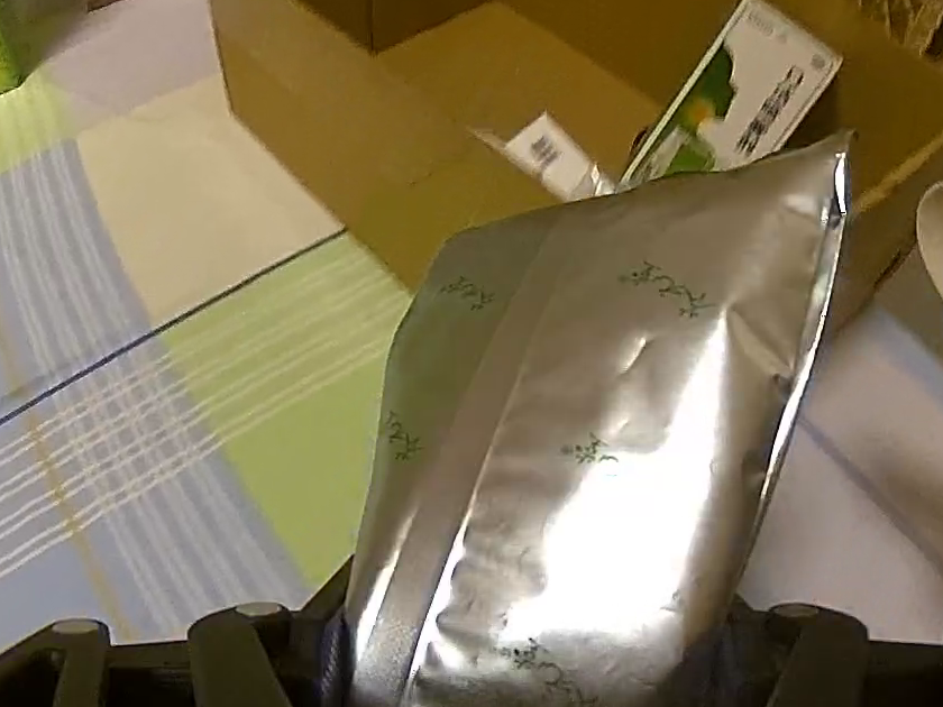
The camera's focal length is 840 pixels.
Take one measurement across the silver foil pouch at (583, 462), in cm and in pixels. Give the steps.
True size ≈ 6.4 cm
Endpoints: (379, 424), (769, 498)
Size in the image = √((769 - 379)² + (498 - 424)²) = 397 px
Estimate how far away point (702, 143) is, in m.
0.39
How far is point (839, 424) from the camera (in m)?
0.38
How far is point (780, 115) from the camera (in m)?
0.37
